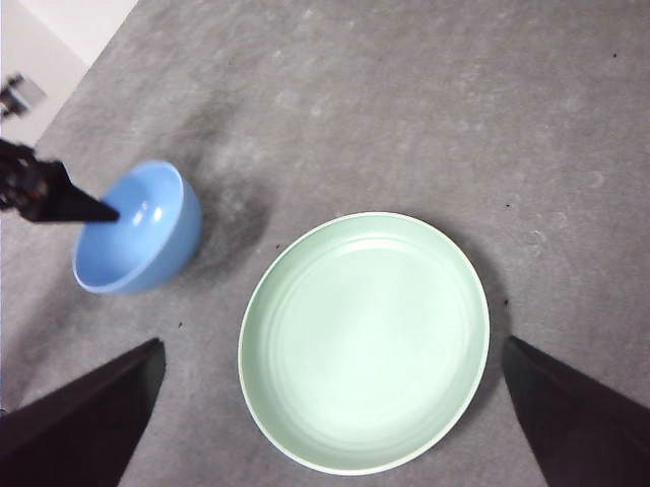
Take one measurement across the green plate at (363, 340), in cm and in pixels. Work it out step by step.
Physical size ≈ 19.2 cm
Edges: (238, 343), (489, 343)
Size in the image = 489 - 238 = 251 px
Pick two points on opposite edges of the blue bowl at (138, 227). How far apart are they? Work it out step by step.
Physical size ≈ 13.6 cm
Edges: (85, 288), (189, 184)
Size in the image = sqrt((189 - 85)^2 + (288 - 184)^2) = 147 px
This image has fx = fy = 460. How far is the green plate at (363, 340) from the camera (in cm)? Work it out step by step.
Depth = focal length * physical size / size in the image = 460 * 19.2 / 251 = 35.2 cm
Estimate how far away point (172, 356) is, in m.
0.43
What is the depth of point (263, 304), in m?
0.39
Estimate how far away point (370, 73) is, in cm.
50.2
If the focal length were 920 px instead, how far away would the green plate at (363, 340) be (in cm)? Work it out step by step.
Depth = focal length * physical size / size in the image = 920 * 19.2 / 251 = 70.4 cm
